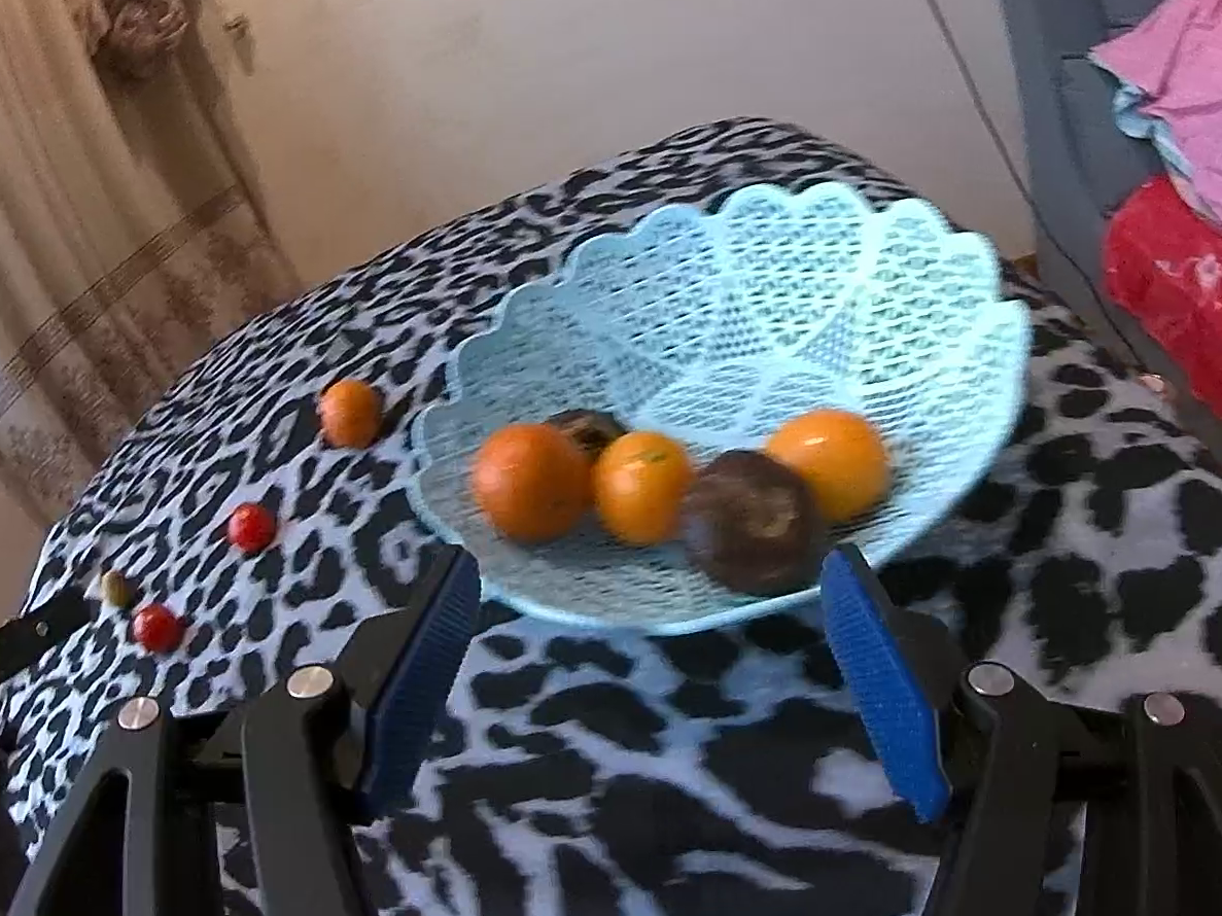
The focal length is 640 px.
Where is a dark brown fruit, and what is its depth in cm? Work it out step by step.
Position in the image: (752, 522)
Edge pixels: (726, 587), (786, 466)
Size in pixels = √((786 − 726)² + (587 − 466)²) = 135 px
Physical size ≈ 3.6 cm
Distance from the camera = focal length × physical size / size in pixels = 640 × 3.6 / 135 = 17.1 cm
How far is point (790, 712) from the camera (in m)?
0.156
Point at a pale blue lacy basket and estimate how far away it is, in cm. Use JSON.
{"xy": [700, 327], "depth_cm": 29.5}
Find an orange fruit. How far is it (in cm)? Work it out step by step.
Position in the image: (832, 448)
Edge pixels: (798, 416), (876, 503)
Size in pixels = √((876 − 798)² + (503 − 416)²) = 117 px
Physical size ≈ 3.6 cm
Distance from the camera = focal length × physical size / size in pixels = 640 × 3.6 / 117 = 19.7 cm
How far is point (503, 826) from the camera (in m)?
0.151
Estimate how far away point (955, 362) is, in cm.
20.1
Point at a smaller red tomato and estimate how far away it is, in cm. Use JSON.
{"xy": [253, 527], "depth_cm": 29.7}
